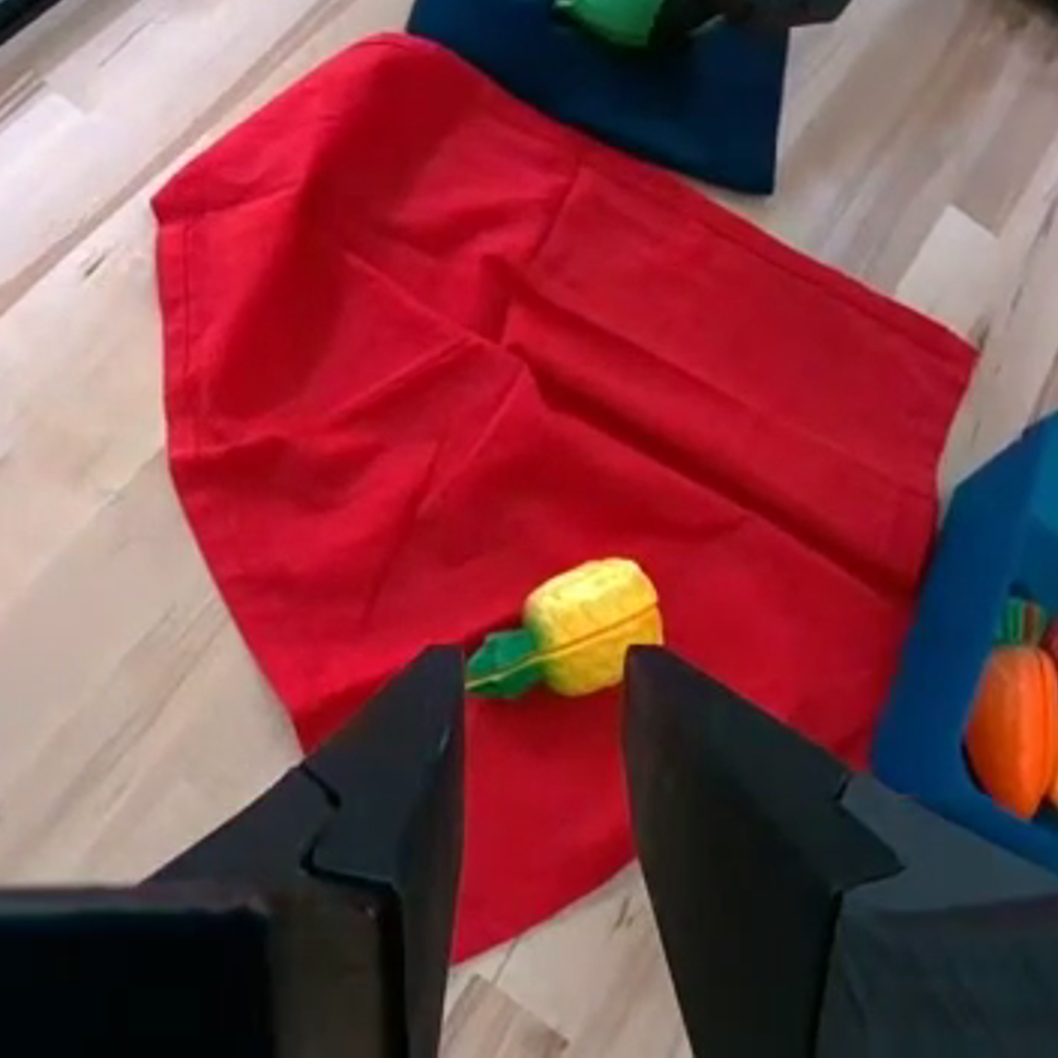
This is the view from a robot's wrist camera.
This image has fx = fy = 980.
[request] The red cloth located at (520,373) is the destination. Which way should the navy cloth located at (681,103) be pushed: left or right?
[reply] Left.
[request] From the yellow fruit located at (594,618) to the navy cloth located at (681,103): what is the 3D move in camera-relative left/right, up/down and forward/back? A rough figure will do.
[reply] 0.06m right / 0.26m up / 0.14m forward.
[request] vertically in the picture, does the red cloth located at (520,373) go down or up to reach the yellow fruit located at (594,618)?
[reply] Down.
[request] With the gripper fingers opening to 0.02m, is the yellow fruit located at (594,618) narrow enough to fit between them? Write 1 for yes and 0 for no.
[reply] 0
